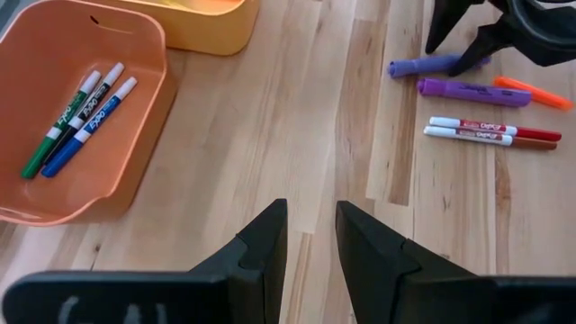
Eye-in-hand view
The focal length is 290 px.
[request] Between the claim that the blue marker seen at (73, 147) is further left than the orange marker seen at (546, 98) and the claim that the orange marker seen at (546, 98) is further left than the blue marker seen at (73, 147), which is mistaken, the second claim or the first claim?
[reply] the second claim
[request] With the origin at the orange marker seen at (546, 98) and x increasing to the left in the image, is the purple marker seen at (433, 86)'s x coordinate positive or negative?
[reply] positive
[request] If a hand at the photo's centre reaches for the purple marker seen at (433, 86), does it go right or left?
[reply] right
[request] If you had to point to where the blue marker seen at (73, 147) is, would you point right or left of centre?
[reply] left
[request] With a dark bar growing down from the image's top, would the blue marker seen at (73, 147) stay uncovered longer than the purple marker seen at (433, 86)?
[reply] yes
